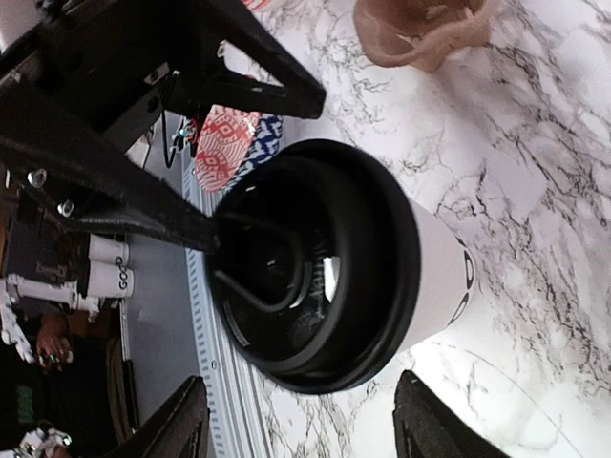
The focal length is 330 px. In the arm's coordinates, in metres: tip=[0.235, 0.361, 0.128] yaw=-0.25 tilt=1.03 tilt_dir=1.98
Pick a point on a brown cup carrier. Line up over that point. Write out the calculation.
Brown cup carrier: pixel (402, 32)
Spot straight below the gripper: (308, 391)
Error right in the picture ≈ 0.018 m
Error up in the picture ≈ 0.221 m
Picture right, in the arm's axes = (cos(yaw), sin(yaw)) = (cos(-0.25), sin(-0.25)) = (0.969, -0.247)
Picture up, in the arm's axes = (-sin(yaw), cos(yaw)) = (0.247, 0.969)
Move = error right × picture right + error up × picture up = 0.018 × (0.969, -0.247) + 0.221 × (0.247, 0.969) = (0.072, 0.210) m
Target = tip + move = (0.235, 0.361) + (0.072, 0.210) = (0.307, 0.571) m
Distance to move = √(0.072² + 0.210²) = 0.222 m
Lined up before the move (within 0.02 m)? 0.222 ≥ 0.02, so no
